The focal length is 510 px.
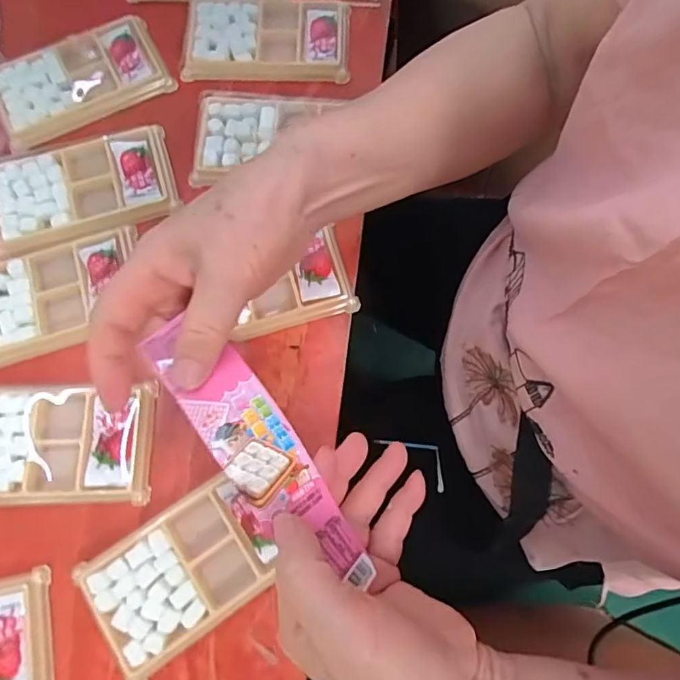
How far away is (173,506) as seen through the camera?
33.0 cm

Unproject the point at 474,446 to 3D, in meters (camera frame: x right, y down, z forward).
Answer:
(0.105, 0.082, 0.384)

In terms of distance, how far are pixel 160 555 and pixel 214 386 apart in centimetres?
13.9

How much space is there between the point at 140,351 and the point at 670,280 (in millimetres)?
245

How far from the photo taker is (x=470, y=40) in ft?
1.03

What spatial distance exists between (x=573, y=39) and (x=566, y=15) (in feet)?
0.06

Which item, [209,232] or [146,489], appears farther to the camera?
[146,489]

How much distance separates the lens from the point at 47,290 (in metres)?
0.38

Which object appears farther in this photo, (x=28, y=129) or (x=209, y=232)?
(x=28, y=129)

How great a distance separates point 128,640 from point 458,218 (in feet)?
1.58

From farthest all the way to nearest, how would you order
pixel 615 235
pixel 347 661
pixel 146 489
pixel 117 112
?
pixel 117 112
pixel 146 489
pixel 615 235
pixel 347 661

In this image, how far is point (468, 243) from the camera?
1.877 ft

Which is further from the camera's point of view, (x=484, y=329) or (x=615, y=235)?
(x=484, y=329)

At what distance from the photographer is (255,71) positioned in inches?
16.65

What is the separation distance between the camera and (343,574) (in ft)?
0.78

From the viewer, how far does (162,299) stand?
0.26 meters

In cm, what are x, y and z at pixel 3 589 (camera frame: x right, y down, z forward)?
(-20.8, 15.4, 32.4)

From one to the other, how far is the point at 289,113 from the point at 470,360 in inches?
9.66

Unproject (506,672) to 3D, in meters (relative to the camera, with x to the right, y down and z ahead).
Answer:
(0.075, 0.150, 0.224)

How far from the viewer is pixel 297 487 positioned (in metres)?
0.24

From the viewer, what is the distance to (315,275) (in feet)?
1.20

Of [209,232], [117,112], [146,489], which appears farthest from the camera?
[117,112]

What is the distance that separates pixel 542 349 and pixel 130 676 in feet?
1.02
